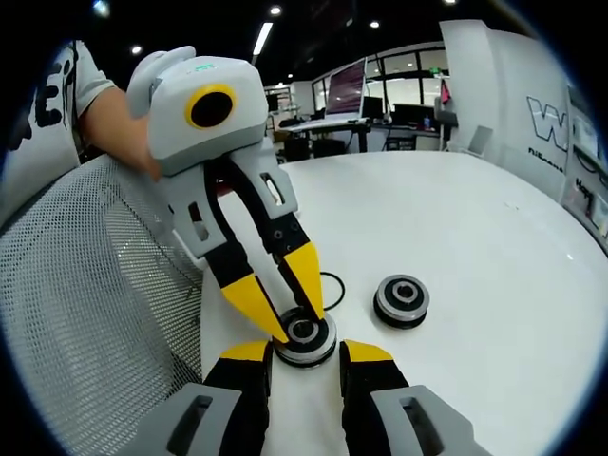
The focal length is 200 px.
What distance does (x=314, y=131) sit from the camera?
0.60 metres

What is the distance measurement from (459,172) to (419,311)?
22.32 inches

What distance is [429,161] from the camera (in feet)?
1.73

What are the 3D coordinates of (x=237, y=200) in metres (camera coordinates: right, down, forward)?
(-0.129, -0.080, 0.362)

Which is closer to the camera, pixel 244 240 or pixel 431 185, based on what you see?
pixel 244 240

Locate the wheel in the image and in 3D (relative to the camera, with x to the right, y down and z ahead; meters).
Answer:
(305, 339), at (0.000, 0.059, 0.114)

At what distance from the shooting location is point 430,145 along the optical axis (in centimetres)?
182.7

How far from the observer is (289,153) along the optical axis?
3256mm

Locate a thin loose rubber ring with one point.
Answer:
(341, 284)

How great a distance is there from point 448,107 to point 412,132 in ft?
2.33

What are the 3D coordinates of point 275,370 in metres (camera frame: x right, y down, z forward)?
(-0.020, 0.085, 0.114)

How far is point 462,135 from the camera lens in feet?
5.18

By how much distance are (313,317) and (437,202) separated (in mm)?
297

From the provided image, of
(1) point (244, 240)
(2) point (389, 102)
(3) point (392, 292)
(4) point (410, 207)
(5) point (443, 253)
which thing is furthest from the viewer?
(2) point (389, 102)

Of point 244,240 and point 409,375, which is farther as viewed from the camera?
point 244,240

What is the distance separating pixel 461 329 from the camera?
11.4 cm

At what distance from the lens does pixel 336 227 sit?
0.812ft

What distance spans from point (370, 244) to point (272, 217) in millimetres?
131

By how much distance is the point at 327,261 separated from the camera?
0.20 metres
